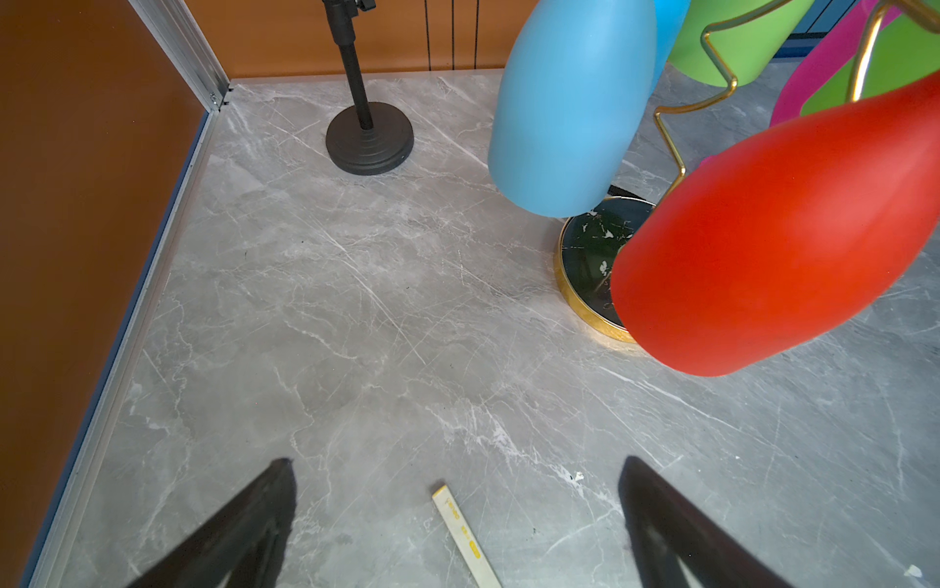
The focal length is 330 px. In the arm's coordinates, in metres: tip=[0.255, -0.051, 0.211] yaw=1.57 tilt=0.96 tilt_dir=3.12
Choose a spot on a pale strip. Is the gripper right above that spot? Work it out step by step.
Pale strip: pixel (471, 552)
Where the gripper would land: (455, 478)
Offset right in the picture ~ 0.012 m
Offset up in the picture ~ -0.045 m
Picture right, in the arm's axes = (cos(yaw), sin(yaw)) = (cos(1.57), sin(1.57)) = (0.001, 1.000)
Picture up, in the arm's axes = (-sin(yaw), cos(yaw)) = (-1.000, 0.001)
Move = offset right * picture right + offset up * picture up = 0.012 * (0.001, 1.000) + (-0.045) * (-1.000, 0.001) = (0.045, 0.012) m
Target = tip + move = (0.255, -0.051) + (0.045, 0.012) = (0.300, -0.039) m
Distance to move = sqrt(0.045**2 + 0.012**2) = 0.047 m
Lined up (within 0.02 m)? 0.047 >= 0.02, so no
